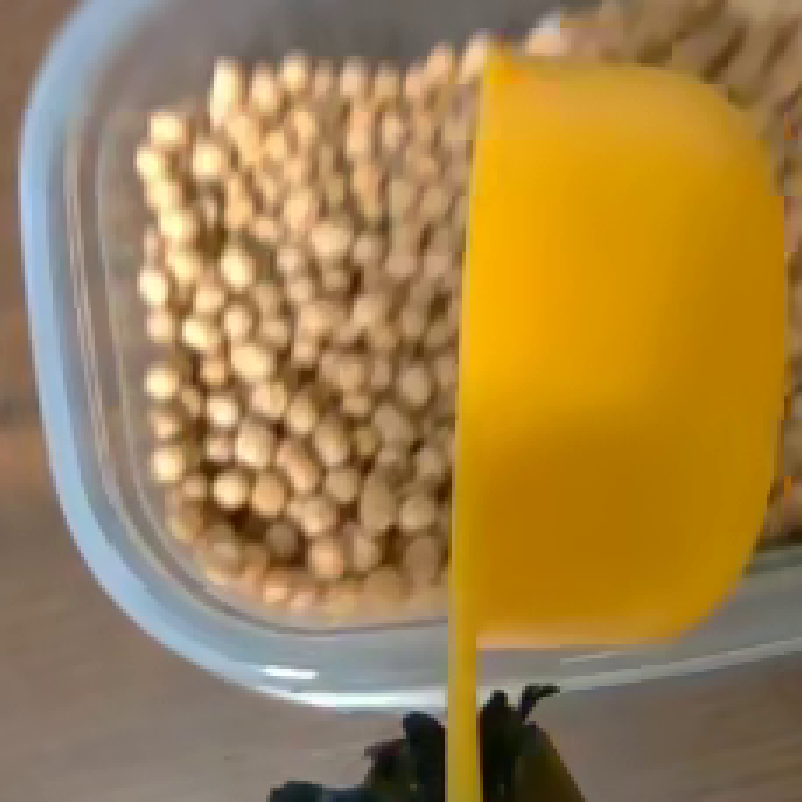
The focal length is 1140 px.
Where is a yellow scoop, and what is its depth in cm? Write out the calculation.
Position in the image: (625, 246)
Endpoints: (457, 478), (764, 494)
Span in pixels = √((764 - 457)² + (494 - 478)²) = 307 px
True span ≈ 2.9 cm
Depth = focal length · true span / span in pixels = 1140 · 2.9 / 307 = 10.8 cm
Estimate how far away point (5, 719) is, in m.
0.225
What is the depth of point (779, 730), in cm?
21.5
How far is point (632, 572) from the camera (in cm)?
10.5
